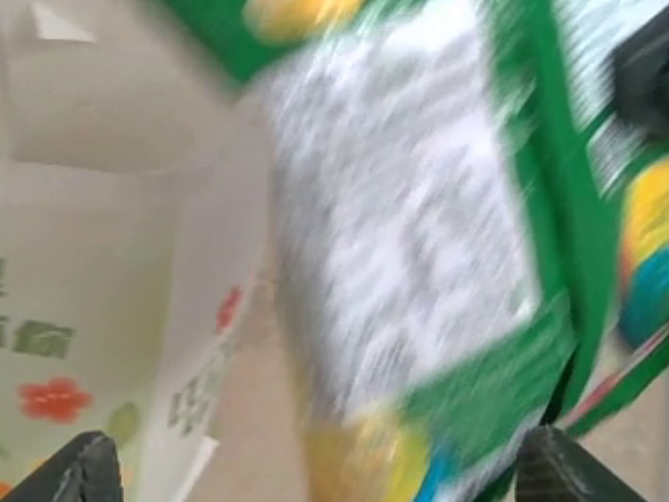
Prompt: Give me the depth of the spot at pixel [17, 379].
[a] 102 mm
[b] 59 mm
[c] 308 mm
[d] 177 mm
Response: c

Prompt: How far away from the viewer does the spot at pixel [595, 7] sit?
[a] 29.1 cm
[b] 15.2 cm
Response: b

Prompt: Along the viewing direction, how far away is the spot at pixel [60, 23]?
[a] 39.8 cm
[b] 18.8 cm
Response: a

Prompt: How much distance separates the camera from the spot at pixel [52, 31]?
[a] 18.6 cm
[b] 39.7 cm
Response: b

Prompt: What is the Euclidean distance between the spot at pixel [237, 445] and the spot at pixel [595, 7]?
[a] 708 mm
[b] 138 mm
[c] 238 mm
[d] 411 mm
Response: d

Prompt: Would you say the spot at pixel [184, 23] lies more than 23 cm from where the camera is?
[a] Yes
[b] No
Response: b

